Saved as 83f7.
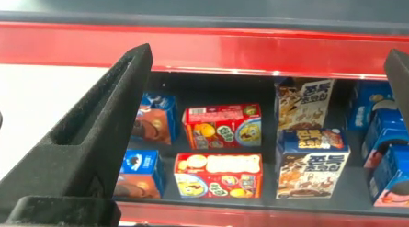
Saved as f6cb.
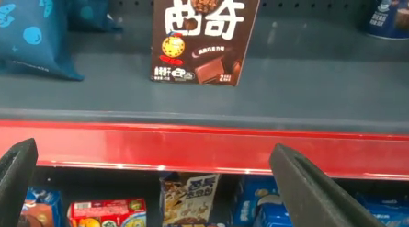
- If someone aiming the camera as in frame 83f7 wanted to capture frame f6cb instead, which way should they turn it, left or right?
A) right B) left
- A
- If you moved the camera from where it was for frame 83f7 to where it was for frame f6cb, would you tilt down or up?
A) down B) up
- B
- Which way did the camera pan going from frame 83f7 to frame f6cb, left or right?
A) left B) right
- B
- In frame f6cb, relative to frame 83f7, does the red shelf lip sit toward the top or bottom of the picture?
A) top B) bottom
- B
